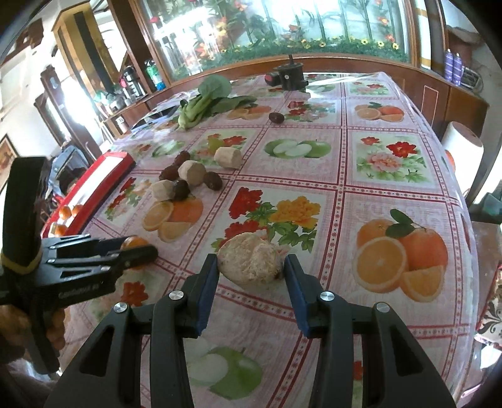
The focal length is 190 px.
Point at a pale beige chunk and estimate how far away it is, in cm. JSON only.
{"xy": [248, 254], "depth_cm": 10.4}
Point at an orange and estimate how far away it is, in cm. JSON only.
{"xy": [133, 241], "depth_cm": 16.7}
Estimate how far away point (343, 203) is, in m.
0.161
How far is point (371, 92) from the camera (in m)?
0.277
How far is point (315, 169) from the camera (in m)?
0.197
